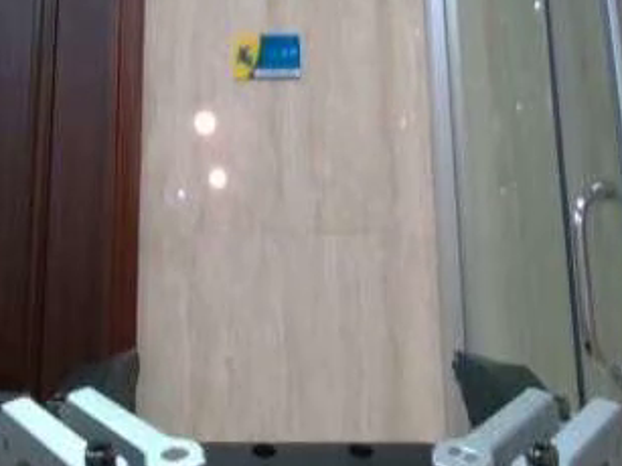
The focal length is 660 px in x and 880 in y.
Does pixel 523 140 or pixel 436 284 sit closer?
pixel 523 140

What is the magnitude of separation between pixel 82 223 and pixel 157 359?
0.253m

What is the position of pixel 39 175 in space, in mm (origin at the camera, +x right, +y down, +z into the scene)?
(-490, -79, 1152)

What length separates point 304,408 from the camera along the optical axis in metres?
1.068

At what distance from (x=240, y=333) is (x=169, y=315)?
0.116 metres

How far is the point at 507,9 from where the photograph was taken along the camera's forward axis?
0.949 m

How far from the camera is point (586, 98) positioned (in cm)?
75.4

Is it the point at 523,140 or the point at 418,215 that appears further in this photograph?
the point at 418,215

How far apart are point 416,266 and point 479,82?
248 mm

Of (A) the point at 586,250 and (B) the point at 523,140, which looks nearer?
(A) the point at 586,250

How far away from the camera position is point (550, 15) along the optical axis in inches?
31.15

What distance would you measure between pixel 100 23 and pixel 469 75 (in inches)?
26.44

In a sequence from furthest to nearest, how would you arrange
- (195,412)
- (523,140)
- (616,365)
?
(195,412) → (523,140) → (616,365)

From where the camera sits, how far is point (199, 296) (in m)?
1.067

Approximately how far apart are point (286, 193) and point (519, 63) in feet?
1.314

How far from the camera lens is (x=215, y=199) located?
109.1cm

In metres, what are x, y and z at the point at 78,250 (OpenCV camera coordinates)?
(-0.413, 0.022, 1.144)

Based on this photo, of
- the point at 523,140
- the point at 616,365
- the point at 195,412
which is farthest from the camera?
the point at 195,412

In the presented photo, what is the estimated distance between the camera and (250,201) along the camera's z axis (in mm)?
1098

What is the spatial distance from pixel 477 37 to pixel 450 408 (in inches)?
17.55

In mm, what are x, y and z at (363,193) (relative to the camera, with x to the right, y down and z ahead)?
(87, -53, 1126)

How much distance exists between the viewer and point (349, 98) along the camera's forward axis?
114.5cm

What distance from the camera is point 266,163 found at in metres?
1.109
